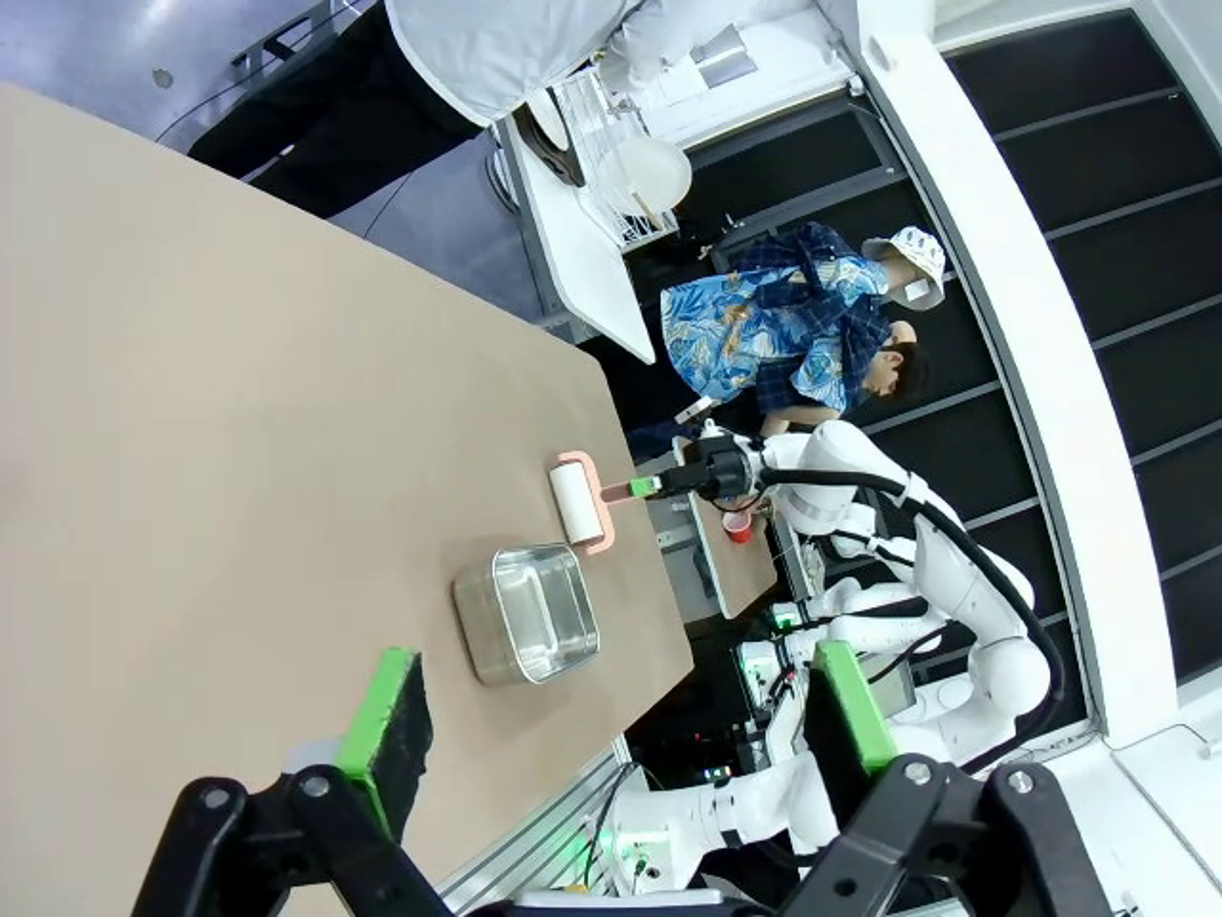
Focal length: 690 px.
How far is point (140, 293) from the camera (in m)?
0.38
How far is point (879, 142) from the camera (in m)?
4.17
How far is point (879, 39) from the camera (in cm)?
384.5
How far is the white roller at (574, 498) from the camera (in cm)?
87.6
